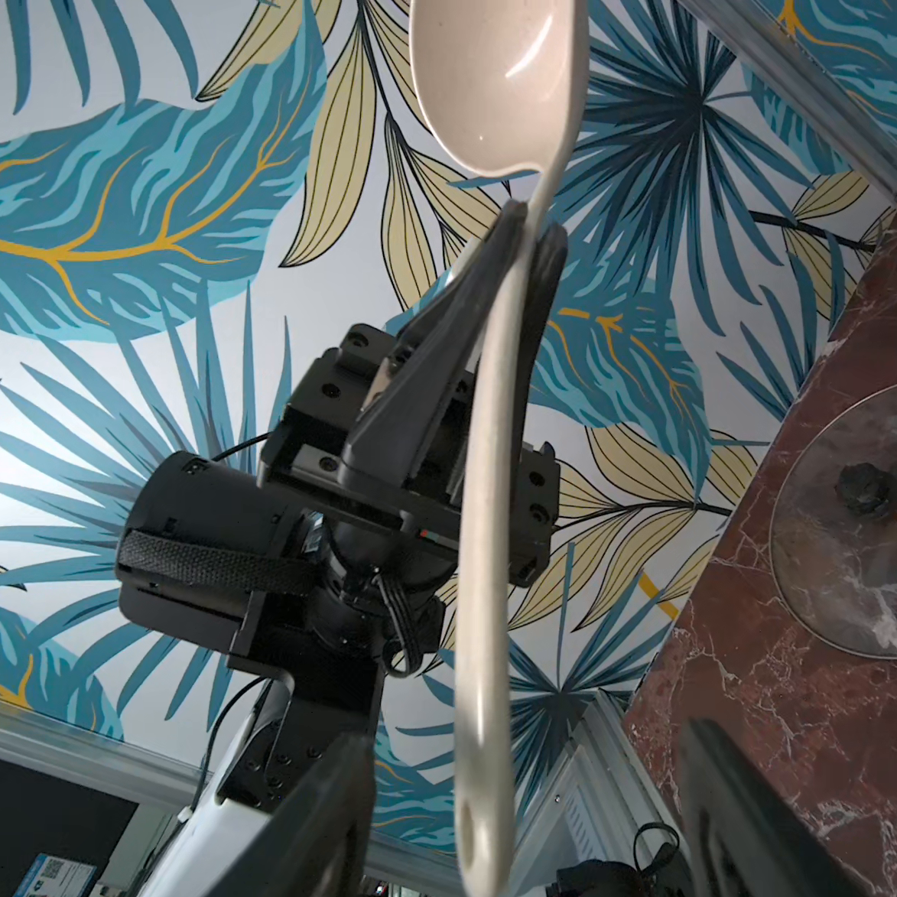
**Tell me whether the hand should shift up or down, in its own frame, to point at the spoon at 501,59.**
The gripper should go up.

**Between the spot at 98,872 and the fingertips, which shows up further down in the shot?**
The spot at 98,872 is further down in the shot.

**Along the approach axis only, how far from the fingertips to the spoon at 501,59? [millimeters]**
I'd say 198mm.

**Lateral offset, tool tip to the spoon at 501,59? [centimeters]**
Should be 1cm to the left.

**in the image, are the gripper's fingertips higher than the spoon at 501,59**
No.

